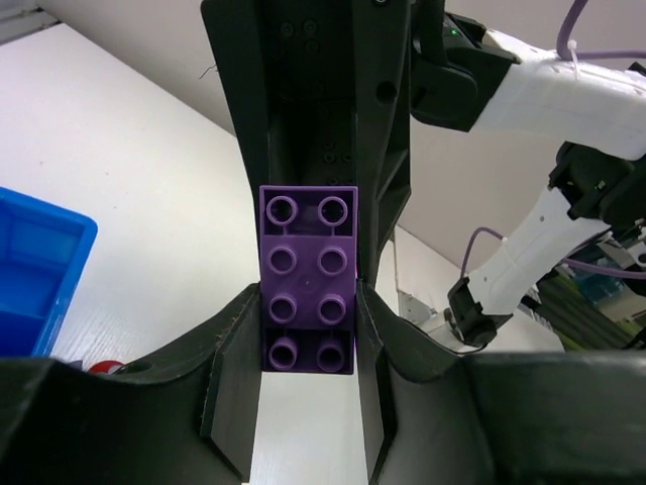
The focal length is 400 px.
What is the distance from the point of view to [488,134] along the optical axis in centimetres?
73.1

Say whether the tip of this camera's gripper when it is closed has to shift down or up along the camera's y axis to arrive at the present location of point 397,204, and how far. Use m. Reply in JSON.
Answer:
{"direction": "up", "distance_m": 0.037}

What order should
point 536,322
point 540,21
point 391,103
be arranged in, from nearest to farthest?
point 391,103
point 540,21
point 536,322

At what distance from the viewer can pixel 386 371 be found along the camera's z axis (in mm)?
72

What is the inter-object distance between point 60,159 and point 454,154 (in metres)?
0.641

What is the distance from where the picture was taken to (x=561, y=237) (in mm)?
440

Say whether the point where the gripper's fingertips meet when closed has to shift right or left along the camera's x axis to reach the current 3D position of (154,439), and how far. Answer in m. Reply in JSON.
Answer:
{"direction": "left", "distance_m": 0.018}

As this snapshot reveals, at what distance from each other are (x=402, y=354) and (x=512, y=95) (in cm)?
26.6

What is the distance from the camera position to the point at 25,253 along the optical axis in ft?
1.166

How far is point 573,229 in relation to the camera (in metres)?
0.426

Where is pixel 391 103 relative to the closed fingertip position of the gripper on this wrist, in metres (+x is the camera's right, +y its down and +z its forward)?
(0.031, -0.071, 0.001)

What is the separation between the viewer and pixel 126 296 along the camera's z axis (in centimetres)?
41.2

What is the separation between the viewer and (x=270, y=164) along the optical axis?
0.537ft

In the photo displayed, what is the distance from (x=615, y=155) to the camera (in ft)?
1.151

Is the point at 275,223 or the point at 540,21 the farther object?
the point at 540,21

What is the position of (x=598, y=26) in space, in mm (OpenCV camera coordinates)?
(413, -328, 596)

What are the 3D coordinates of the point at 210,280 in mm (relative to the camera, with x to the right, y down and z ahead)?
(-145, 47, 490)

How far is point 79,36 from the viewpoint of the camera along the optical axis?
2.036ft

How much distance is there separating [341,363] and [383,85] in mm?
102

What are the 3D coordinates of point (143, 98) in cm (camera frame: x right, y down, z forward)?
(-29.2, -23.0, 62.6)

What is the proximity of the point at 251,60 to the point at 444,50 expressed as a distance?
0.464 feet

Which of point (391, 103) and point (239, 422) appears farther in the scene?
point (391, 103)

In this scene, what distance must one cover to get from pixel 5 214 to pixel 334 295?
335 mm

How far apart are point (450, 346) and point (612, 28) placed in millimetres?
541

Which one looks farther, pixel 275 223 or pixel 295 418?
pixel 295 418

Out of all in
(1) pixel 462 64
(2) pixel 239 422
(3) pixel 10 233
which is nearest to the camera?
(2) pixel 239 422

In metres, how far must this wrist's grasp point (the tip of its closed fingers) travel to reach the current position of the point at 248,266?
0.408
